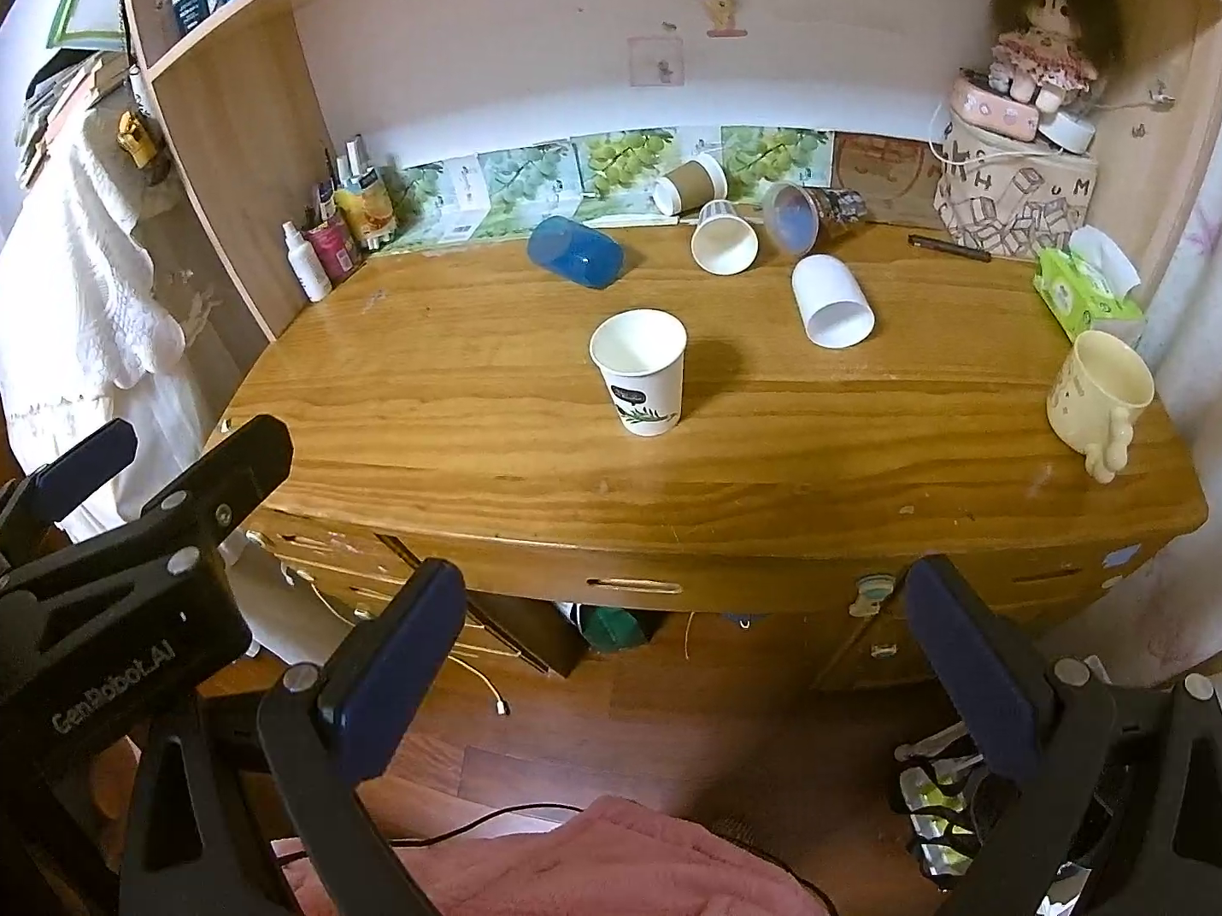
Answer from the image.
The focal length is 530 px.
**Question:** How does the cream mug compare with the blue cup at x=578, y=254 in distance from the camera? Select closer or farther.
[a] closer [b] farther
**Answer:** [a] closer

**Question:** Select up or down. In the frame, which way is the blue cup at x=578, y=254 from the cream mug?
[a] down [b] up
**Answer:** [b] up

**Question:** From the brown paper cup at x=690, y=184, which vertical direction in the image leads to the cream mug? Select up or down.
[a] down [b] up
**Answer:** [a] down

